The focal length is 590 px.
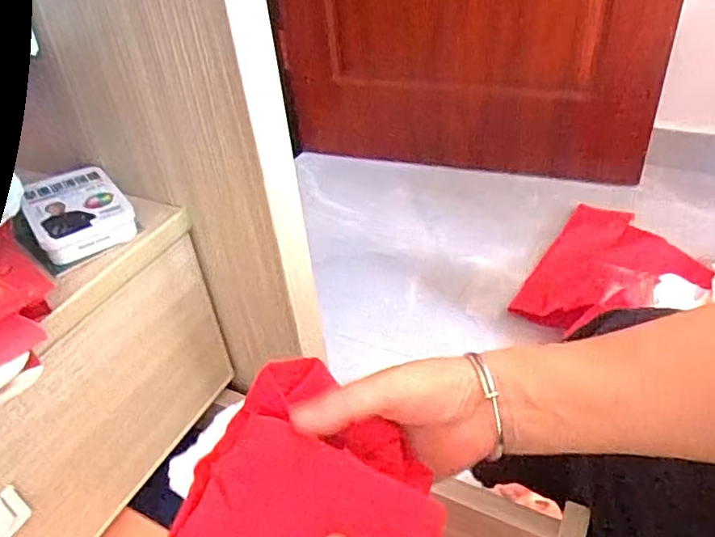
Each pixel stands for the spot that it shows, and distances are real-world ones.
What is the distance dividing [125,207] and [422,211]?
35.89 inches

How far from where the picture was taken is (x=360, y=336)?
3.392 feet

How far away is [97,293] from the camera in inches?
16.56

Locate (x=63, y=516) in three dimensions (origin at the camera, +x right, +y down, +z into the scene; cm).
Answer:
(-22.1, 18.6, 44.4)

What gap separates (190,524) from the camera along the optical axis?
0.26 meters

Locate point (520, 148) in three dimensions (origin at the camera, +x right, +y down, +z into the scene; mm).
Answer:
(426, -313, 1541)

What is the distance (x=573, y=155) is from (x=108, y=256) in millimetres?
1387

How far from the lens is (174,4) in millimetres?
363

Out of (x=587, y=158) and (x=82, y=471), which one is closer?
(x=82, y=471)

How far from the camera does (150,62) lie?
40.1cm

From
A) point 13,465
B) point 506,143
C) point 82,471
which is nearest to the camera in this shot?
point 13,465

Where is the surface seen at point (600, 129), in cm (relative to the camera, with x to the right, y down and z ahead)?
(63.2, -36.0, 153.5)

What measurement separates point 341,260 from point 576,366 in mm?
861

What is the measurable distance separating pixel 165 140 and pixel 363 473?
284 millimetres

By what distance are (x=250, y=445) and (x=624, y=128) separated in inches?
60.77

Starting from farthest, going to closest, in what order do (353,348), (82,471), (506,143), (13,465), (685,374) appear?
(506,143), (353,348), (82,471), (13,465), (685,374)

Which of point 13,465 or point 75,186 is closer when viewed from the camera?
point 13,465

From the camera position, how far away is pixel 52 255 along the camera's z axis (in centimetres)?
42.0

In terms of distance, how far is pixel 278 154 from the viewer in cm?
44.5

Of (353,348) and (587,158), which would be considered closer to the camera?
(353,348)

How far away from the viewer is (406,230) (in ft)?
4.13

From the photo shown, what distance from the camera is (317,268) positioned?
1.15 m

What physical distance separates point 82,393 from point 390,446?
24.0 centimetres
